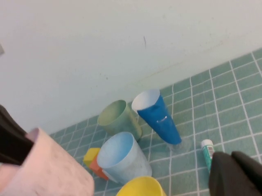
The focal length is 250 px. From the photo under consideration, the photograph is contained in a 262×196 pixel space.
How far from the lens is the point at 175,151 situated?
1.574 ft

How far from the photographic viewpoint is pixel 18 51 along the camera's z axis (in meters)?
0.707

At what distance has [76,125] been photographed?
81.4 centimetres

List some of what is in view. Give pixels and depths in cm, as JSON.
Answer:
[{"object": "sage green cup", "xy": [119, 118], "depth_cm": 51.5}]

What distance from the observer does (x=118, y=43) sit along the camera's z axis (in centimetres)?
63.3

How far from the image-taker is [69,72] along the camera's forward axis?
718mm

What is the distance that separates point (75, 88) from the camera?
0.752 metres

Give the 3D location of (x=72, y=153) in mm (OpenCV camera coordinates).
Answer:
(-156, 147, 698)

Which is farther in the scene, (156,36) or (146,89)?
(146,89)

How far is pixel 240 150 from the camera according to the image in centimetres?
40.3

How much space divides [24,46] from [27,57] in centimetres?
3.1

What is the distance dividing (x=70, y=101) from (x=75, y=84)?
0.074m

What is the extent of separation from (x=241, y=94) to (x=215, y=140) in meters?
0.120

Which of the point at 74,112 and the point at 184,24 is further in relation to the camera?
the point at 74,112

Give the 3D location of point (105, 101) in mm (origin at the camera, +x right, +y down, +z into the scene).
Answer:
(-70, -1, 759)

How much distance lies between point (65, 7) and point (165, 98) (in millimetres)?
332

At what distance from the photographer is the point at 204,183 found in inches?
15.48

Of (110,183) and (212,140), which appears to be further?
(110,183)
